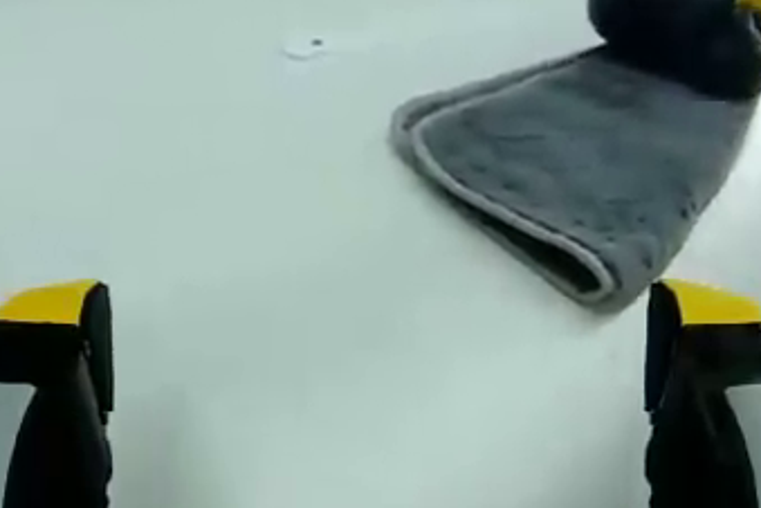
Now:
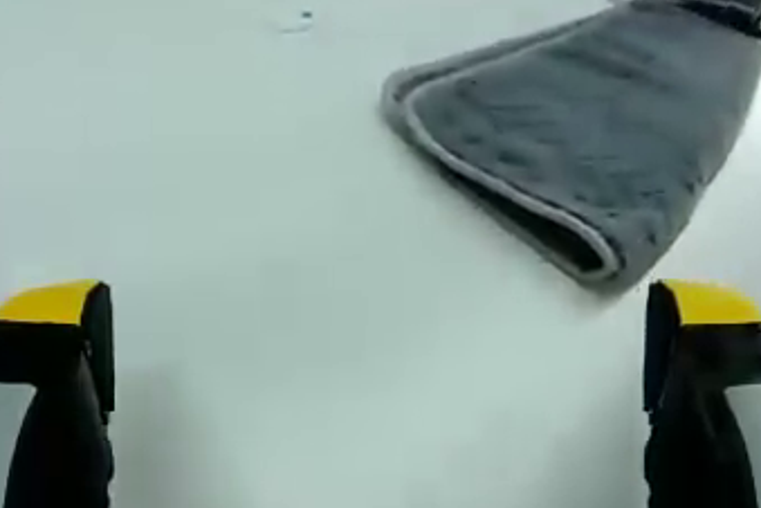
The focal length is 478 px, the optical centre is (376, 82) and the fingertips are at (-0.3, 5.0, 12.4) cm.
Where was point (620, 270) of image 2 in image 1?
[616, 292]
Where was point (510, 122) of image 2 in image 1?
[513, 151]
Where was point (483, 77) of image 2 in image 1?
[488, 107]
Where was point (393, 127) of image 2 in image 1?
[402, 155]
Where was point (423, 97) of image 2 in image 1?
[430, 127]
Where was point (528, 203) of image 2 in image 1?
[529, 228]
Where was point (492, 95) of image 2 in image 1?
[496, 125]
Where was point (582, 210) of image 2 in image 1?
[581, 234]
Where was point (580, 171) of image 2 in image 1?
[579, 198]
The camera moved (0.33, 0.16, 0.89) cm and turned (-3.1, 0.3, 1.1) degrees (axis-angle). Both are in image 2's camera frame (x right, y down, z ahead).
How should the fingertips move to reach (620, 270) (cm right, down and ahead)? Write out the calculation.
In image 1: (616, 292)
Lens distortion: too large to triangulate
Depth ≈ 15.2 cm
Right of the camera ≈ 9.1 cm
Down from the camera ≈ 7.0 cm
Offset = (right, down, depth) - fingertips = (9.1, 7.0, 15.2) - (-0.3, 5.0, 12.4) = (9.4, 2.0, 2.8) cm
Between the fingers? no
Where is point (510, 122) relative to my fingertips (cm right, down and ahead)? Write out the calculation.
In image 1: (513, 151)
Lens distortion: small
Without the rotation = (513, 151) rotated by (3.1, -0.3, -1.1) degrees = (511, 122)
Parallax in x = 511 - 510 = 1 px, too small to triangulate
Depth ≈ 23.9 cm
Right of the camera ≈ 6.9 cm
Down from the camera ≈ 2.0 cm
Offset = (right, down, depth) - fingertips = (6.9, 2.0, 23.9) - (-0.3, 5.0, 12.4) = (7.2, -3.0, 11.5) cm
Between the fingers? no
